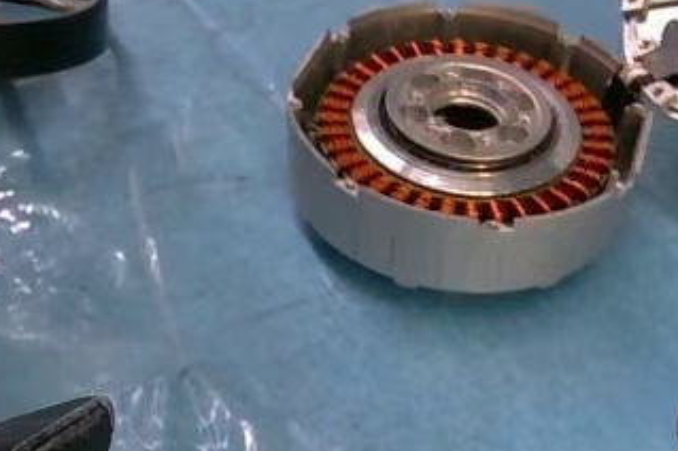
Input: I'm curious how wide the round silver-rimmed copper-wound motor housing at (466, 143) is.
Output: 86 millimetres
Input: What distance is the round silver-rimmed copper-wound motor housing at (466, 143) from the camera at?
Output: 209 millimetres
